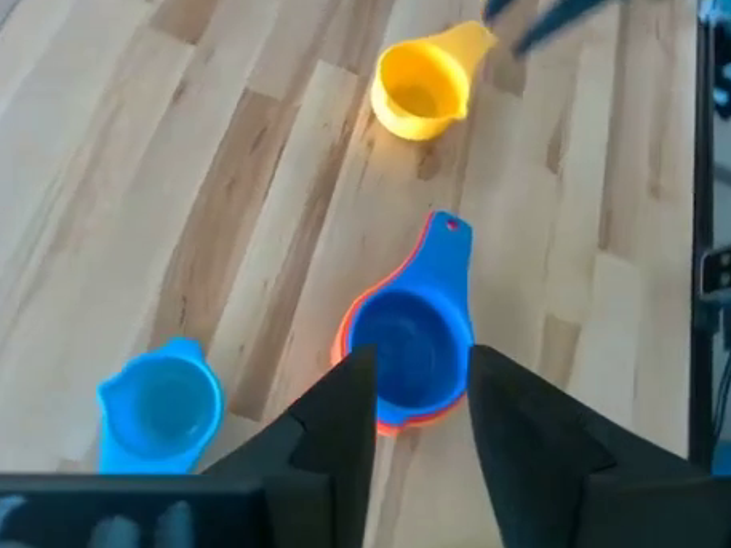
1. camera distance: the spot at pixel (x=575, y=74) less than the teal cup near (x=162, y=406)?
Nope.
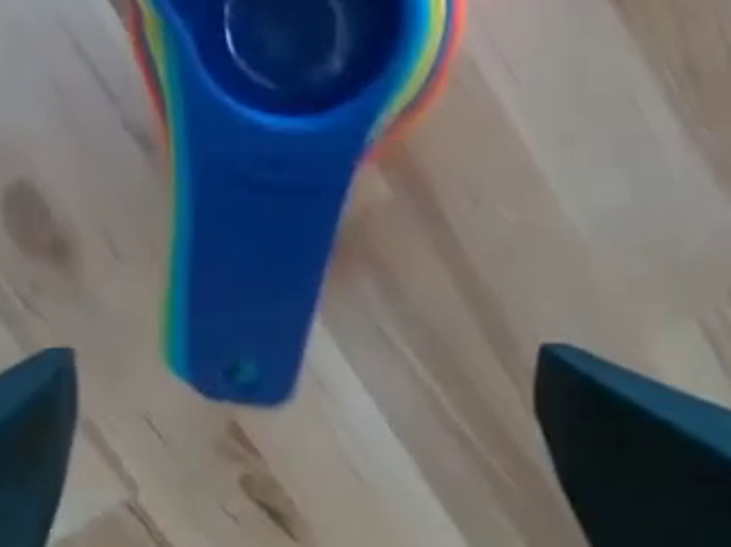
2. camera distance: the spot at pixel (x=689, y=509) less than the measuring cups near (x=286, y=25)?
Yep.
